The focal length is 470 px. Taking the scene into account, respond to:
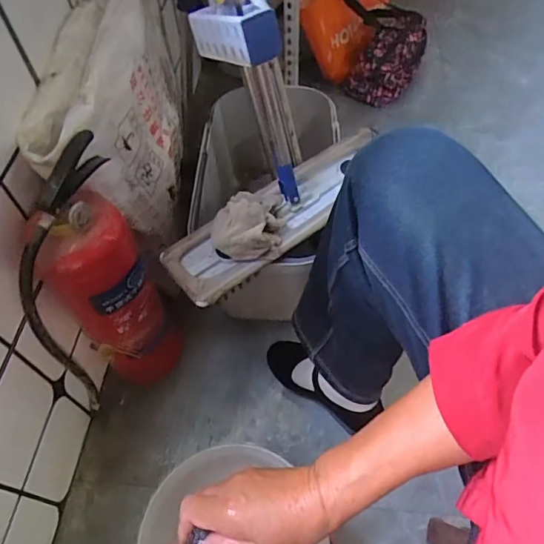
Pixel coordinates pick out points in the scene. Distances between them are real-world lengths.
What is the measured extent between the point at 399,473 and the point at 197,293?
1.281 ft

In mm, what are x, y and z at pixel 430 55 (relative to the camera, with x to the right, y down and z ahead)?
(461, -630, 1378)

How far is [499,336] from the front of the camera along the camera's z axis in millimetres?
371

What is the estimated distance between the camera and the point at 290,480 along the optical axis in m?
0.416

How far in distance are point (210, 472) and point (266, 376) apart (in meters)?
0.273

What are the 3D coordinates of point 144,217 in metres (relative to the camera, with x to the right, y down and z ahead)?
(-0.205, -0.088, 0.763)

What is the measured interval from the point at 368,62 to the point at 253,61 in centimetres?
76.8

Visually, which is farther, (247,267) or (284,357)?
(284,357)

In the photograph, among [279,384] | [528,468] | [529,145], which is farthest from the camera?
[529,145]

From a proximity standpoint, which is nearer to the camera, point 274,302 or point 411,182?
point 411,182

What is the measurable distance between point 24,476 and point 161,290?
366 millimetres

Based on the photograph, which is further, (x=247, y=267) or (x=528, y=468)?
(x=247, y=267)

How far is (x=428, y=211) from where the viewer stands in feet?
1.380

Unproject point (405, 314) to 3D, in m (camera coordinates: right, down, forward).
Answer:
(0.132, 0.042, 0.468)

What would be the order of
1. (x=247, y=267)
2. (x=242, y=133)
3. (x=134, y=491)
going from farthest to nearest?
(x=242, y=133) → (x=134, y=491) → (x=247, y=267)

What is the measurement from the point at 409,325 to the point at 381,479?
0.153 m

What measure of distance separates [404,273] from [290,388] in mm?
483

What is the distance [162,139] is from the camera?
79.1 centimetres

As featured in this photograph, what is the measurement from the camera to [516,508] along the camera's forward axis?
232mm

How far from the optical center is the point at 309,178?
804mm

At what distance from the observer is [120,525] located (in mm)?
768

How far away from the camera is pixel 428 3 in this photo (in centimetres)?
160.6

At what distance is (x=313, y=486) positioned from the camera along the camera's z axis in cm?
40.3
